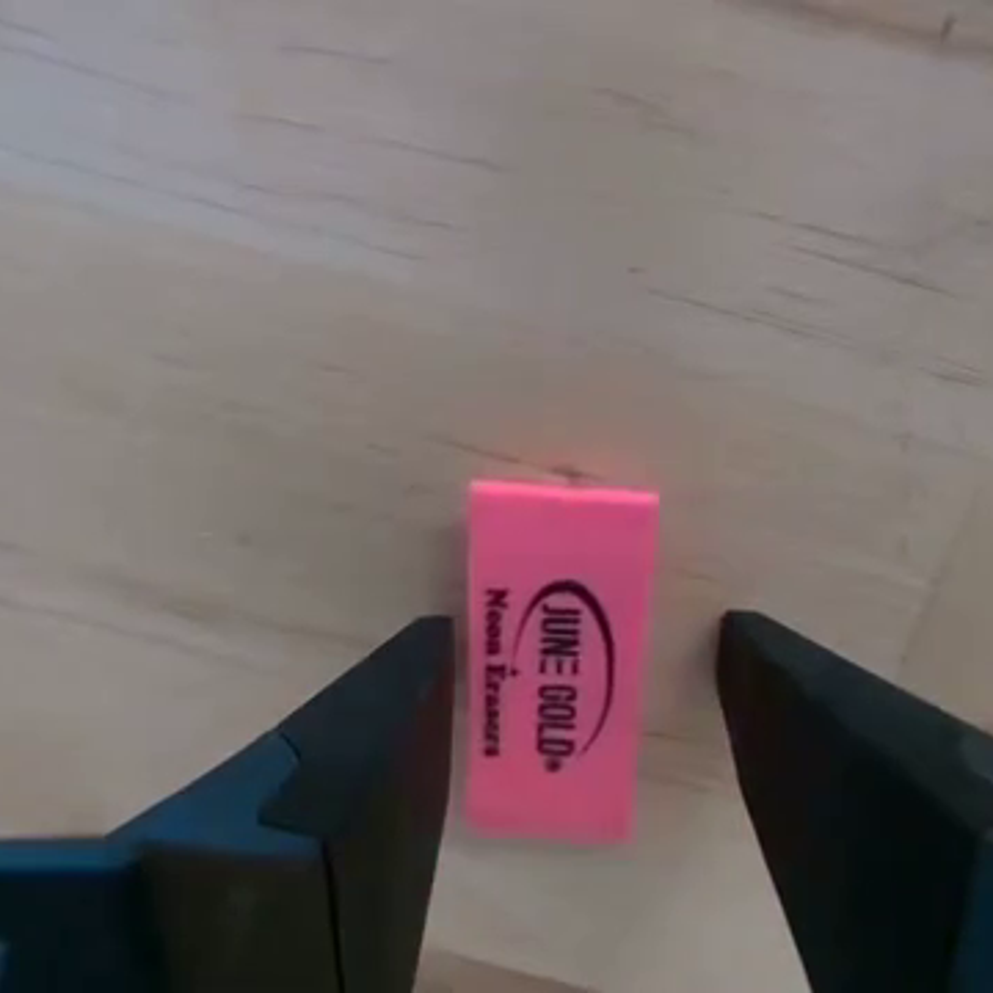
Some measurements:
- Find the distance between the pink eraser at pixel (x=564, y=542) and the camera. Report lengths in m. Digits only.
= 0.093
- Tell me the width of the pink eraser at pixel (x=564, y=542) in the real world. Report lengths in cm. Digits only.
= 1.8
